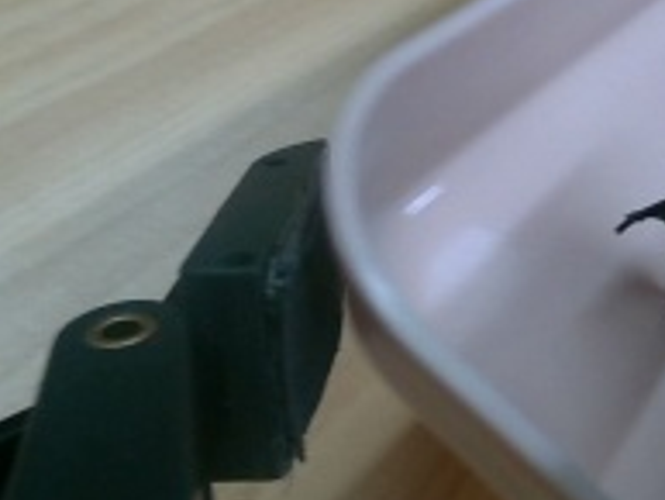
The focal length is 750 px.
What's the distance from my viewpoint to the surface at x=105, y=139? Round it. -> 19 cm
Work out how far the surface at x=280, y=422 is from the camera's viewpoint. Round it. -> 8 cm
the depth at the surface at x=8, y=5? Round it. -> 20 cm
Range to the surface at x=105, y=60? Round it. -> 20 cm
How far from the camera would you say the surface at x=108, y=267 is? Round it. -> 18 cm
